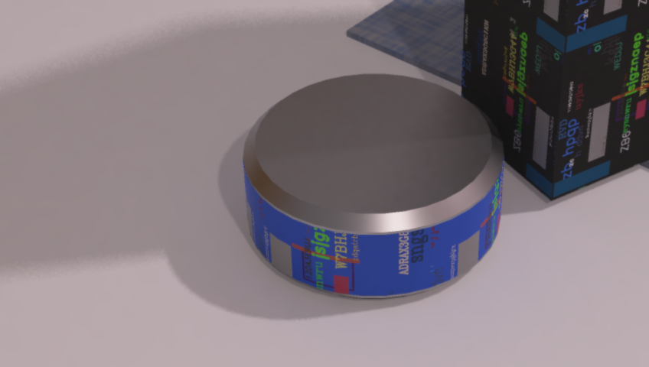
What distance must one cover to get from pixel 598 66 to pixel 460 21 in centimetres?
12.6

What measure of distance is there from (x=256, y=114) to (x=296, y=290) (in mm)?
100

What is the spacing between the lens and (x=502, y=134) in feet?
1.68

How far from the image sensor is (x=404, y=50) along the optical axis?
0.58m

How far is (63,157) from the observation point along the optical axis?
531 mm

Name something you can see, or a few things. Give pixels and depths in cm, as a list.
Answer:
- can (373,185): 45.6 cm

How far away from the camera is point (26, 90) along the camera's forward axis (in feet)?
1.86

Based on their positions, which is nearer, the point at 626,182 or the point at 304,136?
the point at 304,136

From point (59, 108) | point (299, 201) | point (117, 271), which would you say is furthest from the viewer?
point (59, 108)

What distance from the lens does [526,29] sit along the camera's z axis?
0.47 m

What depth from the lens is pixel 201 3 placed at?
61.4 centimetres

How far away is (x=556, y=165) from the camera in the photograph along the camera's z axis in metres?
0.49

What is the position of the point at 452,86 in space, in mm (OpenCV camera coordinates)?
(49, -37, 560)

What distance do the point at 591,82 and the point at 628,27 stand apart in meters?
0.02

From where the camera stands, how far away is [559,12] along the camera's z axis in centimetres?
45.5

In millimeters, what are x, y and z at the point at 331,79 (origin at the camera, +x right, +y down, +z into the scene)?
(2, -36, 503)

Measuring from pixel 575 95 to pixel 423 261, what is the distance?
76 mm

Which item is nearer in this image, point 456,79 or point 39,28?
point 456,79
